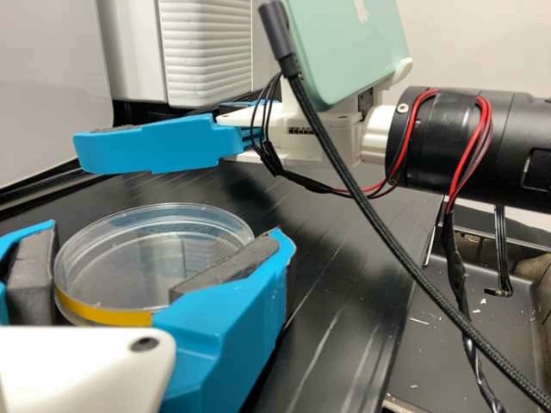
### Determine whether pixel (x=538, y=375) is positioned farther from the camera than pixel (x=517, y=311).
No.

### Would you say pixel (x=346, y=86) sits under 0.1 meters away from the camera?
No.

### Next: depth of pixel (x=43, y=133) minus depth of pixel (x=299, y=385). Answer in metres.
0.16 meters.

### What's the range from the camera to pixel (x=370, y=36), in metres?
0.19 meters.

### Can you estimate how far pixel (x=370, y=36) is from pixel (x=346, y=86), in metres?
0.05 meters.

### Depth of pixel (x=171, y=76) from the viewer, in metres?
0.36 meters.

